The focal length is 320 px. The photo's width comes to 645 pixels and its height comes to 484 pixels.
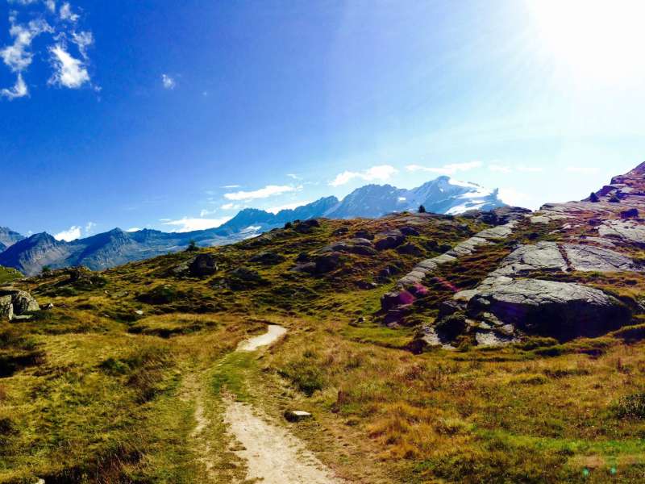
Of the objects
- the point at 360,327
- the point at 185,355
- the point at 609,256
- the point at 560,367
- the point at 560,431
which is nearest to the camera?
the point at 560,431

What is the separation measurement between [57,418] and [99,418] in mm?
2503

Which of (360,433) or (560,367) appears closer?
(360,433)

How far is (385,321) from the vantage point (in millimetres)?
55625

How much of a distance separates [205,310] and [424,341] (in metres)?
48.2

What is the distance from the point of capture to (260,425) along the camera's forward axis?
20.9 m

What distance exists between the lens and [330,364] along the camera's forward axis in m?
32.7

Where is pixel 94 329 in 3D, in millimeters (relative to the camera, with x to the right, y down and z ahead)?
(-31686, 12170, 45125)

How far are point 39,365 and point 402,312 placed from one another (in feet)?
157

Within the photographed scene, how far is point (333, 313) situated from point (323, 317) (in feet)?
8.16

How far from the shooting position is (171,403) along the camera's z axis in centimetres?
2386

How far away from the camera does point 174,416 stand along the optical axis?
21672 millimetres

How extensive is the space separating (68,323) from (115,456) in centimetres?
3364

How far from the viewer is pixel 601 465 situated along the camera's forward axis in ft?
40.6

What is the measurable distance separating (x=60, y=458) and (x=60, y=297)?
70.4m

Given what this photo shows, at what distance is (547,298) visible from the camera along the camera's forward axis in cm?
4244

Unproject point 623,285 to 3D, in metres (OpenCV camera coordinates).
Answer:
(46.53, 6.79, 50.12)

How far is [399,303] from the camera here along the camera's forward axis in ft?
201

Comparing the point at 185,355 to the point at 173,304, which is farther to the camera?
the point at 173,304

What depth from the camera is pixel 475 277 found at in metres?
65.9

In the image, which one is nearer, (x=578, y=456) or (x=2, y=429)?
(x=578, y=456)

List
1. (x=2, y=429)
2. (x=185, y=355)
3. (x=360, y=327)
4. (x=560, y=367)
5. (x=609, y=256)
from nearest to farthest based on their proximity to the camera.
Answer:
(x=2, y=429), (x=560, y=367), (x=185, y=355), (x=360, y=327), (x=609, y=256)

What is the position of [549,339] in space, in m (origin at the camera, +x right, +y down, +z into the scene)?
(25.91, 11.09, 37.03)
